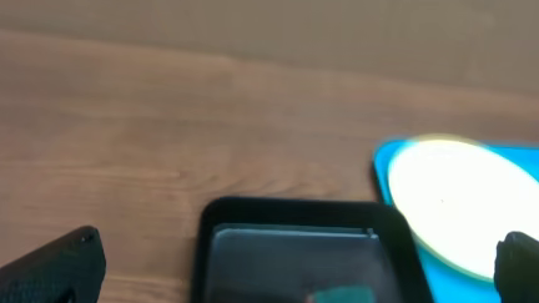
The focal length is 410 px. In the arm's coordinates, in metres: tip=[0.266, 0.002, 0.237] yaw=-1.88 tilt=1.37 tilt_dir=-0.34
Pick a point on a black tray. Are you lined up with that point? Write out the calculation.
Black tray: at (283, 248)
Going straight down, the gripper lands: below the image
Gap right in the image ≈ 0.027 m
Gap up in the image ≈ 0.160 m
Image right, in the arm's axes = (cos(yaw), sin(yaw)) = (cos(-1.88), sin(-1.88)) = (-0.304, -0.953)
Image up, in the arm's axes = (-sin(yaw), cos(yaw)) = (0.953, -0.304)
Move = gap right · image right + gap up · image up = 0.027 · (-0.304, -0.953) + 0.160 · (0.953, -0.304) = (0.144, -0.074) m
Goal = tip + move = (0.266, 0.002) + (0.144, -0.074) = (0.410, -0.072) m
Length of the move = √(0.144² + (-0.074)²) = 0.162 m
Lined up (within 0.02 m)? 0.162 ≥ 0.02, so no
